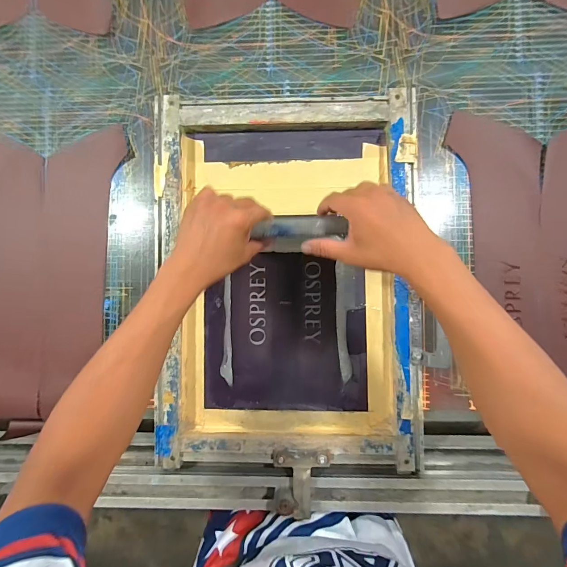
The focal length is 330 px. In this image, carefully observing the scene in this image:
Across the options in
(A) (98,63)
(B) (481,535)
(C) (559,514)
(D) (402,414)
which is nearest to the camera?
(C) (559,514)

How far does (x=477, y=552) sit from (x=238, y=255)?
156.7 centimetres

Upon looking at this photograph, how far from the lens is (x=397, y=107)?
47.5 centimetres

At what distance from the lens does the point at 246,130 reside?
0.501 meters

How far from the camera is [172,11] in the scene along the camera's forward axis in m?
0.523

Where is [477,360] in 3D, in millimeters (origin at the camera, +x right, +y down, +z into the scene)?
(176, 69, 297)

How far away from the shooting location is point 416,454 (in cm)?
48.3

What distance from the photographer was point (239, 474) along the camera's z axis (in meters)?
0.509

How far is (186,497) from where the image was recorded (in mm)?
521

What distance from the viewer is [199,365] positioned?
1.698 ft

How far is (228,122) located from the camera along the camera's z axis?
0.492 metres

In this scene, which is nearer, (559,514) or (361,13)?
(559,514)

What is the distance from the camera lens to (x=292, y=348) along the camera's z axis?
1.667ft

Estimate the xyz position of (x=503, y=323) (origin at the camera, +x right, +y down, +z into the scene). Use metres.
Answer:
(0.190, 0.034, 0.281)

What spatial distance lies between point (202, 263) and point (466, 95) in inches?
19.06

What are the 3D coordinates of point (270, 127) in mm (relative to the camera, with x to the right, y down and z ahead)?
(-19, -241, 490)

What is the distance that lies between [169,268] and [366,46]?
1.544ft

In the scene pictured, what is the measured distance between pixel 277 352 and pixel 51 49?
25.06 inches

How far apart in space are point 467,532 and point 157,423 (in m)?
1.399

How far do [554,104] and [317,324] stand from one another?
0.501 m

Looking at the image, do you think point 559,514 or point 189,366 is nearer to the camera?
point 559,514

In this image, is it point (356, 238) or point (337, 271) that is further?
point (337, 271)

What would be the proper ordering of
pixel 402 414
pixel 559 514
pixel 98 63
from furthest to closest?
pixel 98 63 → pixel 402 414 → pixel 559 514
